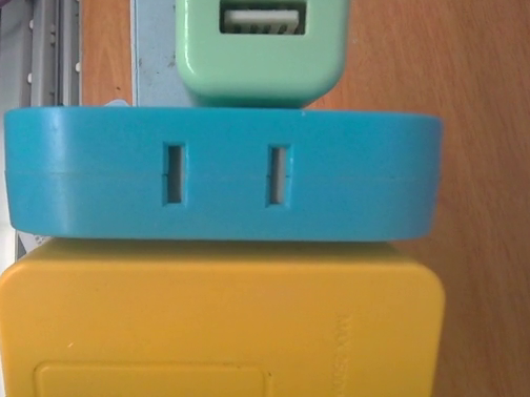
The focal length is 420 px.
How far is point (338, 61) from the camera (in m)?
0.061
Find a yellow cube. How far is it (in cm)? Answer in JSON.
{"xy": [219, 353], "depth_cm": 5.4}
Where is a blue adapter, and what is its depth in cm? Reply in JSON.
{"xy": [219, 190], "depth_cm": 5.1}
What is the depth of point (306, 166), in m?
0.051
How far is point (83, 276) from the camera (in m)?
0.052
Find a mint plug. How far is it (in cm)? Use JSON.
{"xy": [261, 43], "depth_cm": 6.0}
